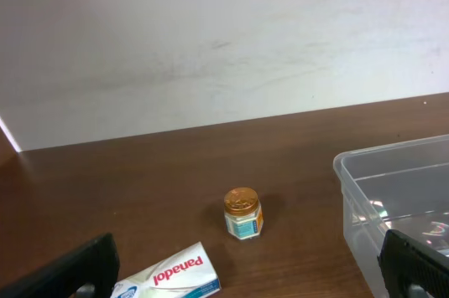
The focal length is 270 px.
where's the box at (180,278) from the tool tip, lateral vertical and depth

Left: 66 millimeters; down: 152 millimeters; forward: 107 millimeters

Sideways distance, fingertips to the jar at (244,220)?

Left: 7 millimeters

How far forward until the jaws are level with the jar at (244,220)?

171 millimeters

